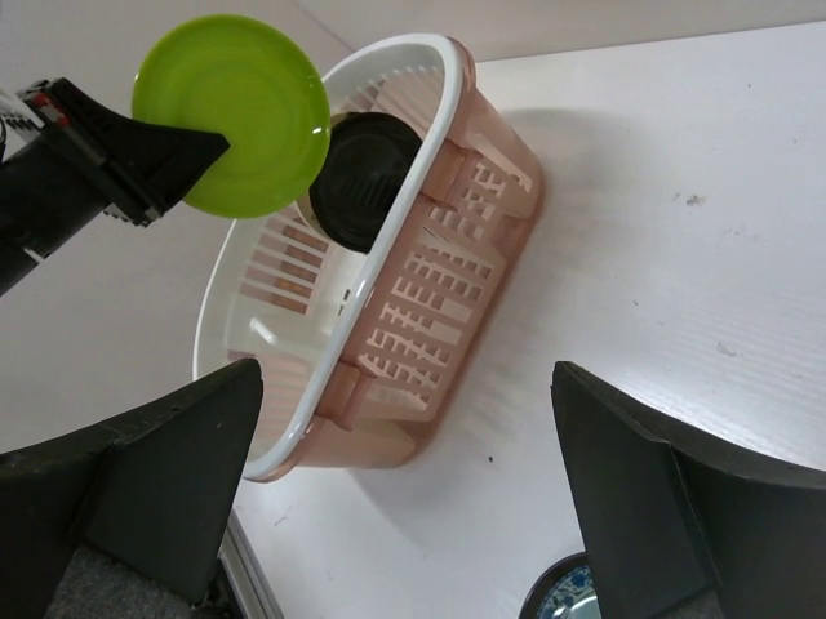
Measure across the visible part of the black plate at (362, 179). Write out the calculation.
Physical size: about 14.3 cm
Edge pixels: (327, 238), (385, 114)
Apparent size = sqrt((385 - 327)^2 + (238 - 114)^2) = 137 px
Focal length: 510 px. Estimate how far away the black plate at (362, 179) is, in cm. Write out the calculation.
Depth = focal length * physical size / apparent size = 510 * 14.3 / 137 = 53.2 cm
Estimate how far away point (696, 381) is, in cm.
33.8
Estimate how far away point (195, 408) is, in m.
0.11
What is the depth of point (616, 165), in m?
0.44
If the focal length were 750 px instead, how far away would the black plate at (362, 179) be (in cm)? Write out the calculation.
Depth = focal length * physical size / apparent size = 750 * 14.3 / 137 = 78.3 cm
